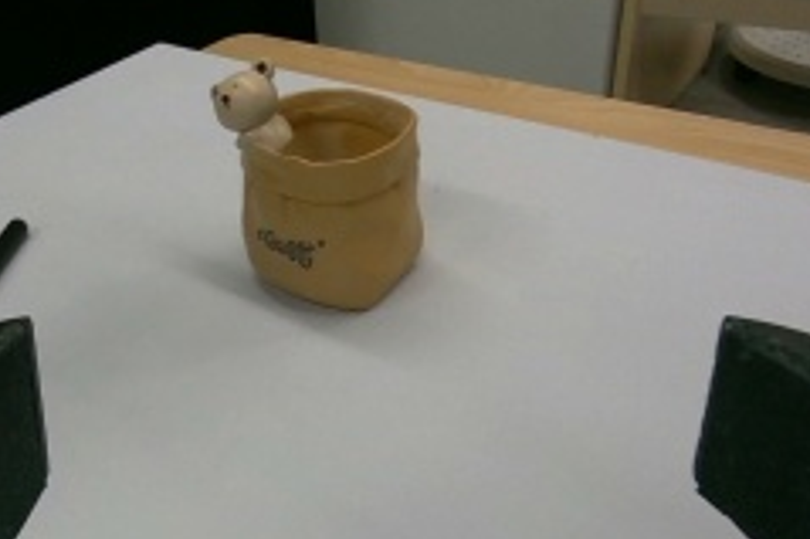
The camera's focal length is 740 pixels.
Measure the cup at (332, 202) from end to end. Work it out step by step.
Actual size ≈ 10.2 cm
Edges: (332, 89), (332, 306)
Size in the image = 306 - 89 = 217 px
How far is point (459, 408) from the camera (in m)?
0.283
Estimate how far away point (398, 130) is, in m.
0.327
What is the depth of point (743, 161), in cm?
42.7
